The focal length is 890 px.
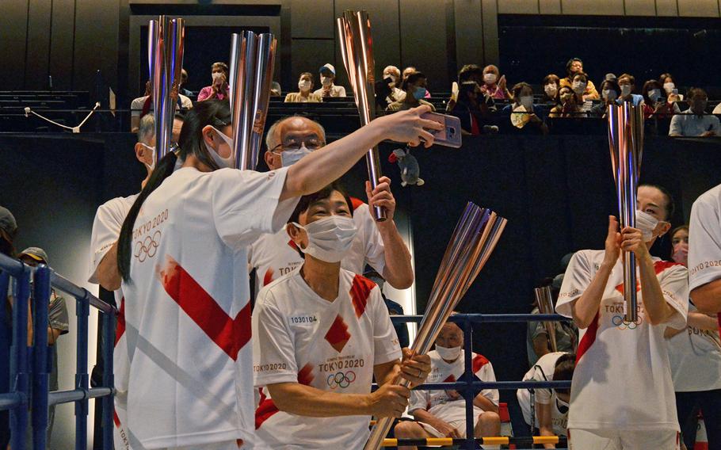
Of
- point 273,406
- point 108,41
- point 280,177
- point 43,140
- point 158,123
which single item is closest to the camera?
point 280,177

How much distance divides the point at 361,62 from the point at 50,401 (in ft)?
5.96

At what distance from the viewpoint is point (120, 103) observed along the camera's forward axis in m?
15.9

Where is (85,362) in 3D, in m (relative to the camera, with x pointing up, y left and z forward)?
(-0.52, 1.05, 3.40)

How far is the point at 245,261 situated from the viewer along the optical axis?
2.41 meters

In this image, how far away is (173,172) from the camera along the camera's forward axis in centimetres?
261

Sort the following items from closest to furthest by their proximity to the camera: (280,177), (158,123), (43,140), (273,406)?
(280,177) < (273,406) < (158,123) < (43,140)

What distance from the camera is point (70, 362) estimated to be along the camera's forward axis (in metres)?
10.3

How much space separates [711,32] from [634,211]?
1589cm

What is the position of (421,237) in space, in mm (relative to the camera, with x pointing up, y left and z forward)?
(-153, -757, 11133)

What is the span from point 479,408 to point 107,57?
39.1 ft

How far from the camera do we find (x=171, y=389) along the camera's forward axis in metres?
2.27

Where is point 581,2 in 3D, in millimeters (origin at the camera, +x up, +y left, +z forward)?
(4443, -4411, 17812)

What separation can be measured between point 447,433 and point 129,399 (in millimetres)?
4134

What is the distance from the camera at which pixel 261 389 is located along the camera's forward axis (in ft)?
11.2

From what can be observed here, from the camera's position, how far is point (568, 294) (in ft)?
14.1

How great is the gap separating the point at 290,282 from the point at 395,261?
22.2 inches

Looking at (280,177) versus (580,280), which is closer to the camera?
(280,177)

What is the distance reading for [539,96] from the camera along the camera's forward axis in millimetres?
14602

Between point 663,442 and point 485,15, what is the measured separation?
1410cm

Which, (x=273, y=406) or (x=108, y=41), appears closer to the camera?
(x=273, y=406)

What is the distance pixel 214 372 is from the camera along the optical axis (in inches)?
90.0

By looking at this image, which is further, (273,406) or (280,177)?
(273,406)
